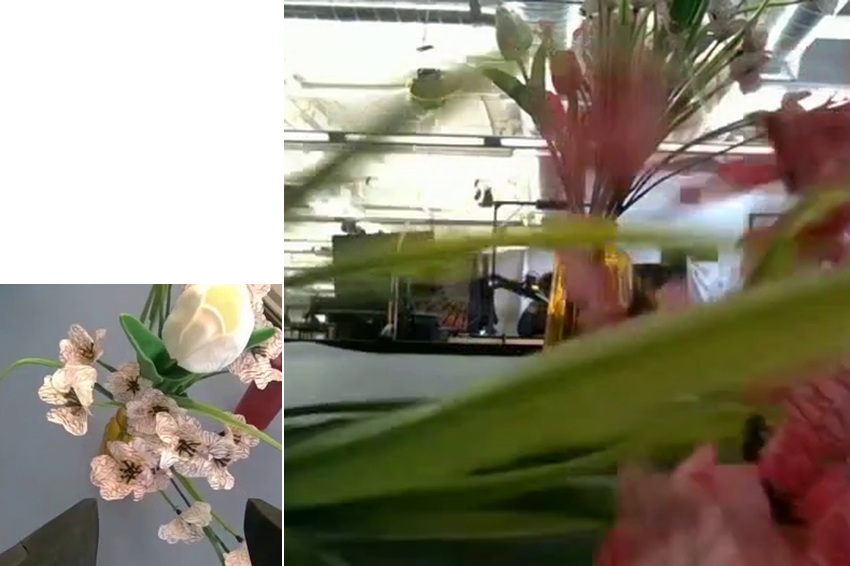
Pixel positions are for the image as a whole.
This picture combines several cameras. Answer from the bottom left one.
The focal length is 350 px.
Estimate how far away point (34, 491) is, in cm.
40.9
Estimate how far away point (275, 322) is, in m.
0.614
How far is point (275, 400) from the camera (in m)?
0.439
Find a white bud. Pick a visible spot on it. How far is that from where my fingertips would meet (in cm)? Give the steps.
Where the fingertips would meet: at (174, 516), depth ~ 10.9 cm
White bud: at (207, 320), depth ~ 12.5 cm
Ahead = object depth - fingertip depth = 12.5 - 10.9 = 1.6 cm
Right of the fingertips ~ 1.3 cm
Down from the fingertips ~ -6.7 cm
Distance = sqrt(ahead**2 + right**2 + down**2) = sqrt(1.6**2 + 1.3**2 + (-6.7)**2) = 7.0 cm
